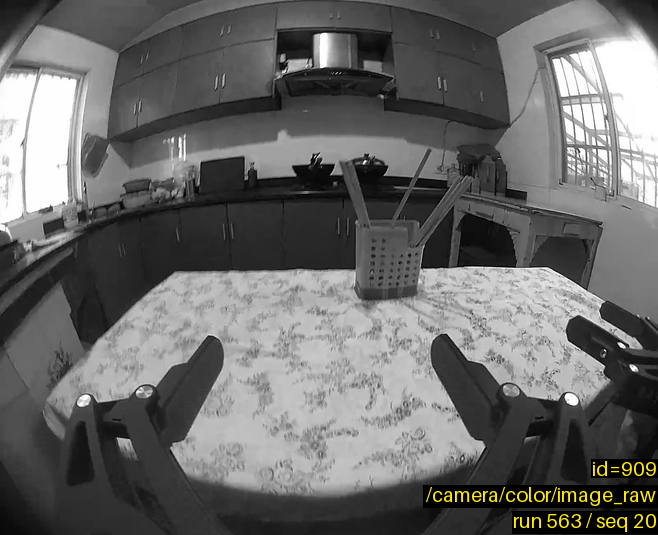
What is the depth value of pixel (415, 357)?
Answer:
Depth: 32 cm.
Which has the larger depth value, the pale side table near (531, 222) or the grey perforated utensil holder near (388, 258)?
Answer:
The pale side table is further away.
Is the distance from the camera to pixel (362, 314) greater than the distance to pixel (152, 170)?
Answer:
no
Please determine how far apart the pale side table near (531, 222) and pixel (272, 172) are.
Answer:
About 189 cm apart.
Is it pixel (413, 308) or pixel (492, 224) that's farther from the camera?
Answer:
Pixel (492, 224) is deeper.
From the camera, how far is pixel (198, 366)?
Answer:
Maybe 9 cm.
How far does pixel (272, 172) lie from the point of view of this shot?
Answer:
199 cm.
